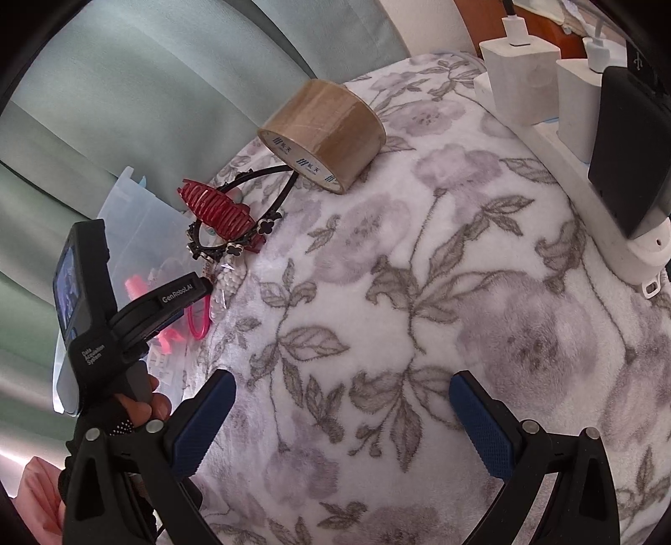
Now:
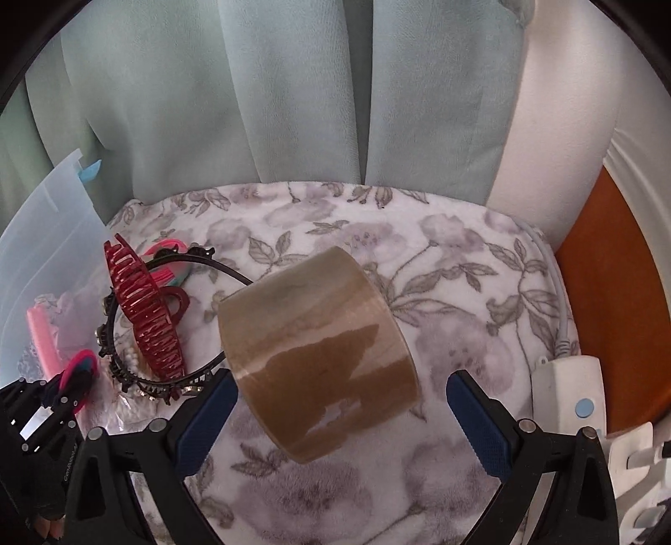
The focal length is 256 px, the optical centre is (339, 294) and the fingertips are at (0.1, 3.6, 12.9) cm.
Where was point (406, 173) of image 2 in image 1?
[343, 69]
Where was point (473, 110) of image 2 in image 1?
[350, 12]
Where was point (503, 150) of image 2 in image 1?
[390, 19]
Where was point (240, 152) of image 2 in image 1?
[239, 123]
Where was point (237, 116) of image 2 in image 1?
[224, 102]
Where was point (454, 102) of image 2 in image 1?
[335, 15]
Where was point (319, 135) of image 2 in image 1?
[278, 78]
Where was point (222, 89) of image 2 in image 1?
[204, 92]
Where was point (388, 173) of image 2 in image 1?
[334, 75]
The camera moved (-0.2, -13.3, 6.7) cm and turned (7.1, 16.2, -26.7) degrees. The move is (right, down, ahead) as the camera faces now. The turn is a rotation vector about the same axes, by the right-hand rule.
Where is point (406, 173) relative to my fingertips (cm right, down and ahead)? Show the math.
In image 1: (343, 69)
Lens distortion: too large to triangulate
Estimated depth ≈ 21.5 cm
Right of the camera ≈ 6.2 cm
Down from the camera ≈ -11.3 cm
Offset = (right, down, depth) - fingertips = (6.2, -11.3, 21.5) - (0.1, 3.6, 12.9) = (6.1, -14.9, 8.6) cm
If I closed now, would that point be between the fingertips? no
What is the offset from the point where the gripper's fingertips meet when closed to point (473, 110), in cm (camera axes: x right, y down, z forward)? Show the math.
In image 1: (350, 12)
Lens distortion: too large to triangulate
Estimated depth ≈ 14.4 cm
Right of the camera ≈ 10.6 cm
Down from the camera ≈ -14.6 cm
Offset = (right, down, depth) - fingertips = (10.6, -14.6, 14.4) - (0.1, 3.6, 12.9) = (10.5, -18.2, 1.5) cm
If I closed now, would that point be between the fingertips? no
